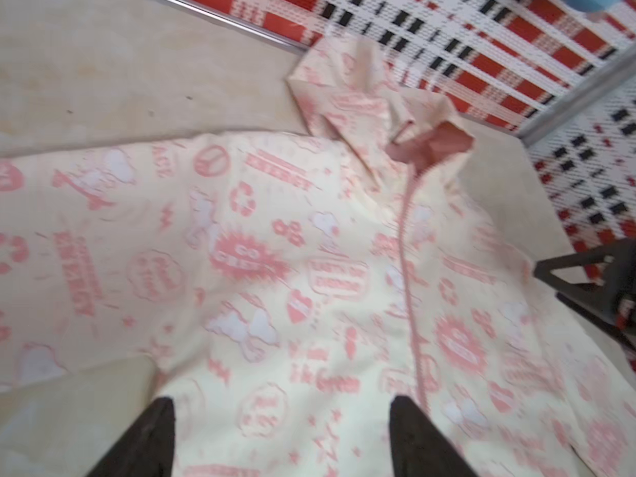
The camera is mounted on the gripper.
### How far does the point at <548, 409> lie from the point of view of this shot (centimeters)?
41.6 centimeters

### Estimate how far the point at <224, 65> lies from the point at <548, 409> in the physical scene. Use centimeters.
51.3 centimeters

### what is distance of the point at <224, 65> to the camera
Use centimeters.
39.1 centimeters

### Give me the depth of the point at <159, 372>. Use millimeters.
234 millimeters

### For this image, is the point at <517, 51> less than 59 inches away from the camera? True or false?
true

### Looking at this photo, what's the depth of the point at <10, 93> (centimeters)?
25.1 centimeters

